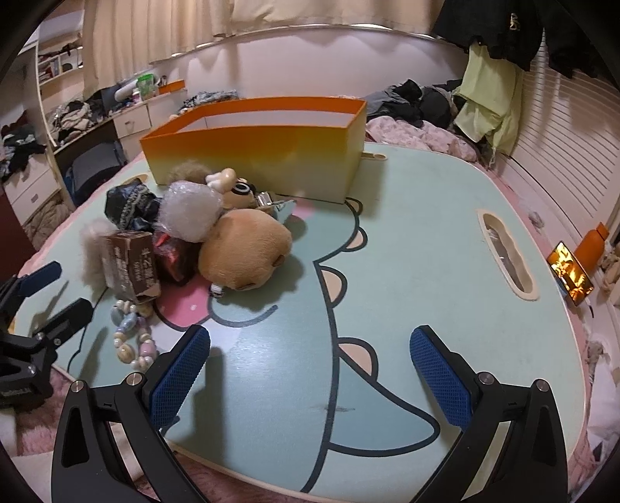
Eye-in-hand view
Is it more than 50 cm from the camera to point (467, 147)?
yes
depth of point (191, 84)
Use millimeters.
roughly 1144 mm
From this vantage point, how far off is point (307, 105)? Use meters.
roughly 0.236 m
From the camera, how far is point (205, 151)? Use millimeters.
roughly 179 mm
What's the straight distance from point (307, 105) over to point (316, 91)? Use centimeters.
roughly 117.9 cm
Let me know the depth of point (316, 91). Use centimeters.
roughly 111.7 cm
